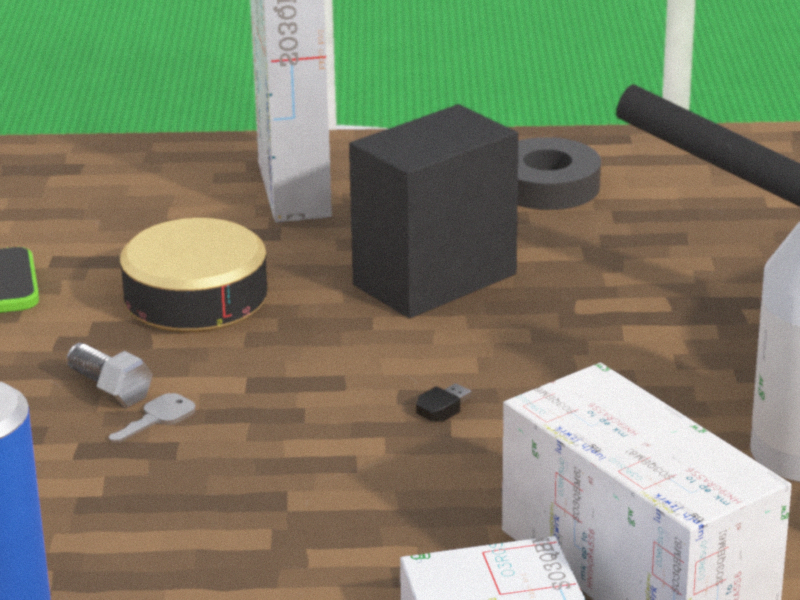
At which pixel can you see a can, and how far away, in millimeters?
(194, 275), 1238 millimeters

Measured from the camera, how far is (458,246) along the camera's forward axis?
1263 mm

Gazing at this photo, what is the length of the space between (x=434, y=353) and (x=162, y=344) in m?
0.156

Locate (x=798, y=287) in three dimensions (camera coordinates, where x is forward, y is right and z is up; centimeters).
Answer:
(106.2, 19.6, 0.6)

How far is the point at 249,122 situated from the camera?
3481 millimetres

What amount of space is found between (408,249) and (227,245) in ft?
0.364

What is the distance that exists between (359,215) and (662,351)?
0.194 metres

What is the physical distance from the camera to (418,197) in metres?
1.227

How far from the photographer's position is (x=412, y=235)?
123.5 cm

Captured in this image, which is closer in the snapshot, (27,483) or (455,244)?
(27,483)

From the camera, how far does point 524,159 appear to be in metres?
1.408

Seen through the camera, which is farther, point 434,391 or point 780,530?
point 434,391

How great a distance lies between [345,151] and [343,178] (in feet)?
0.136

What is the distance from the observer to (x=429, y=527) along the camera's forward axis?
1.079m

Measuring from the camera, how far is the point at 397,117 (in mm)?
3490

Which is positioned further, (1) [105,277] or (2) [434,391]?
(1) [105,277]

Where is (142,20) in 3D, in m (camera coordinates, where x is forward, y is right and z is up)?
(3.868, -0.461, 0.500)

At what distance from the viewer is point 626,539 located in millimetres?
987

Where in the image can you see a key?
(158,413)
